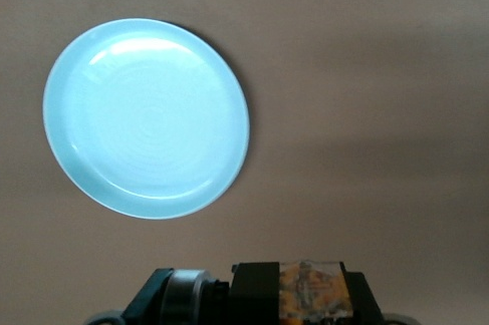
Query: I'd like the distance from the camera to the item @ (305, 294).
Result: 129 millimeters.
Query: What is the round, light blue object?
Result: A plate
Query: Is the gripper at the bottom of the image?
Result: Yes, at the bottom edge.
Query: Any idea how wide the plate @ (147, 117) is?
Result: 187 millimeters.
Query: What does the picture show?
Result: A light blue plate sits on a plain brownish-grey surface, with part of a dark gripper visible at the bottom edge.
